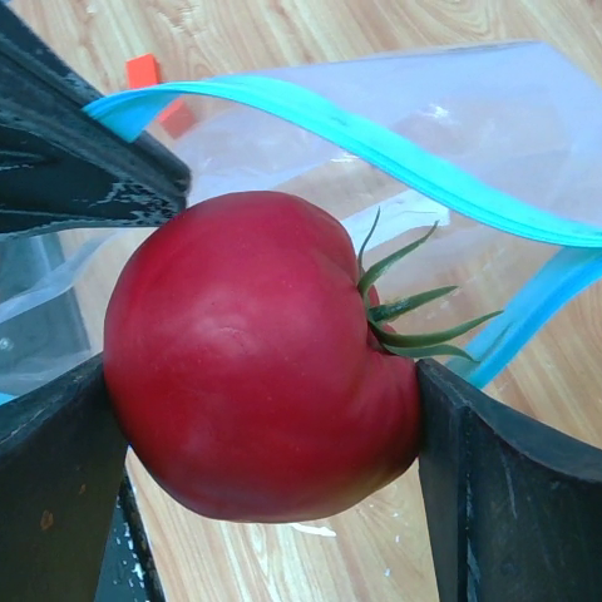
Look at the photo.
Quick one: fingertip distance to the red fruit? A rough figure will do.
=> 5 cm
